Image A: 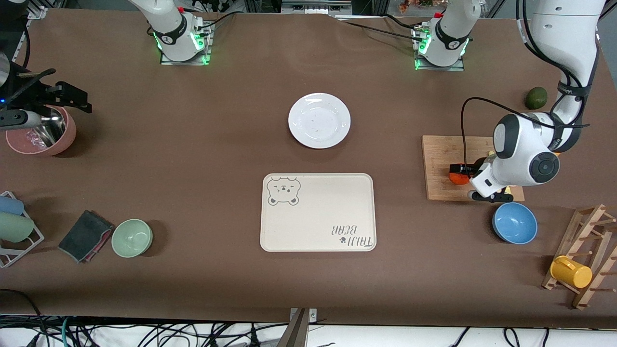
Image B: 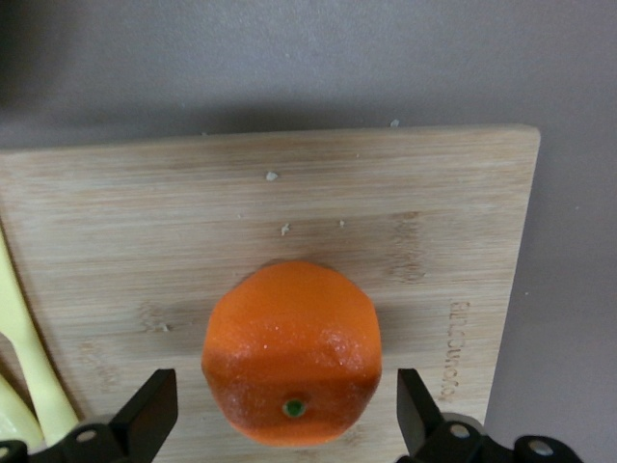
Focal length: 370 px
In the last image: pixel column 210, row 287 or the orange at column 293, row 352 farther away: pixel column 210, row 287
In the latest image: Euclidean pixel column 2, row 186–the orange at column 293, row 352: 14 cm
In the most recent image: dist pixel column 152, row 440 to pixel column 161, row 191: 9 cm
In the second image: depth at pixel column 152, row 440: 13 cm
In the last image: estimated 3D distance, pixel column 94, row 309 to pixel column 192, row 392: 7 cm
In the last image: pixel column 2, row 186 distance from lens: 15 cm
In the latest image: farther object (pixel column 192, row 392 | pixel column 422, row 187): pixel column 192, row 392
